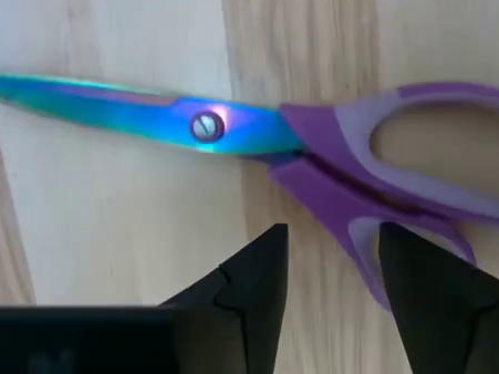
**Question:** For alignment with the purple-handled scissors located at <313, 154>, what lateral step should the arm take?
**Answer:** Left by 8 millimetres

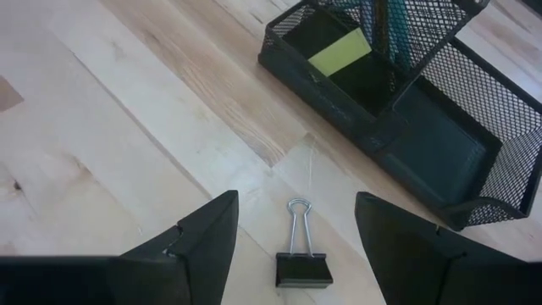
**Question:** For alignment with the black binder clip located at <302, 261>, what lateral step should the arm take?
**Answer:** Right by 9 millimetres

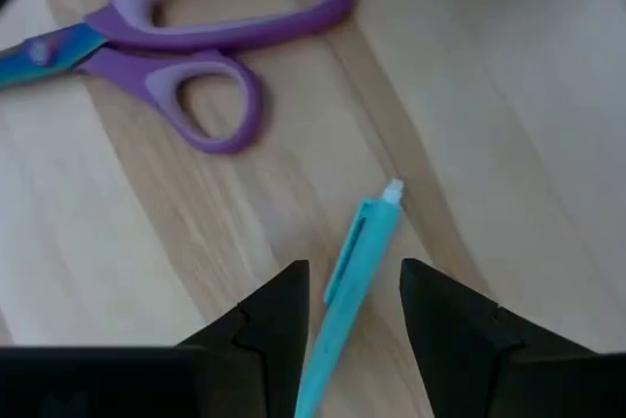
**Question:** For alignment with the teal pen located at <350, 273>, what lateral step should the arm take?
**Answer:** Left by 1 millimetre

